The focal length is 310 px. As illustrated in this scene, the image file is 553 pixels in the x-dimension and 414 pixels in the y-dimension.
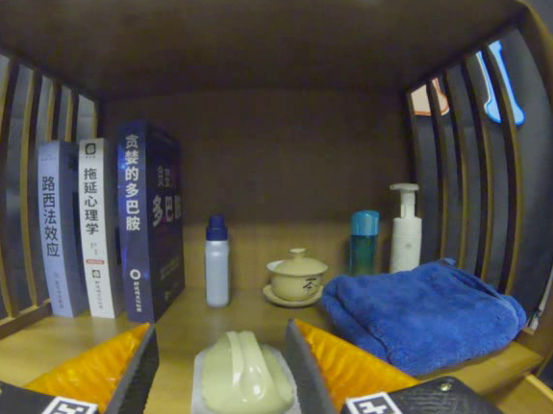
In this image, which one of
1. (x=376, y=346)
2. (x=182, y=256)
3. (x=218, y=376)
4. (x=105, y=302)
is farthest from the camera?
(x=182, y=256)

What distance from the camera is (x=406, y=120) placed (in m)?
0.494

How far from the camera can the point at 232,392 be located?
156mm

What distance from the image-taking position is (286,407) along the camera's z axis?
15.3 cm

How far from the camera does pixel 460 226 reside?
363mm

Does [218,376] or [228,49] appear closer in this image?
[218,376]

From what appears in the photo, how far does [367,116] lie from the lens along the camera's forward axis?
50.5 centimetres

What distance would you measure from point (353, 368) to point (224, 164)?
43.3 centimetres

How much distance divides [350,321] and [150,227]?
0.243 metres

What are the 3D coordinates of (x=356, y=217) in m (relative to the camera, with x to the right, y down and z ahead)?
(0.110, 0.016, 0.421)

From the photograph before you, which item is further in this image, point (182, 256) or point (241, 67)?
point (182, 256)

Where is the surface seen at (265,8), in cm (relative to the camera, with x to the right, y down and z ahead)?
(0.0, -22.4, 25.1)

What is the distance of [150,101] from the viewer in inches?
18.98

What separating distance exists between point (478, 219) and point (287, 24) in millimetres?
339

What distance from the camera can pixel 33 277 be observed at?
0.278 m

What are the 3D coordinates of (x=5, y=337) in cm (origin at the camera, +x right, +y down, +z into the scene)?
(-27.4, 16.1, 20.7)

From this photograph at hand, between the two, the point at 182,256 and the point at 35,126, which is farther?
the point at 182,256

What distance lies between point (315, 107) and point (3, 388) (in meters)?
0.538

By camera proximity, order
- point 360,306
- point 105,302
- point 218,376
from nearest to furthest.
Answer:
1. point 218,376
2. point 360,306
3. point 105,302

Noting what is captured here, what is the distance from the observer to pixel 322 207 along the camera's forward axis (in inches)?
19.85

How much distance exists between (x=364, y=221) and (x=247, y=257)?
19.8 cm

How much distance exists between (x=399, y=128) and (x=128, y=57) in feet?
1.454

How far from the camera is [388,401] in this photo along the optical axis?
71 mm
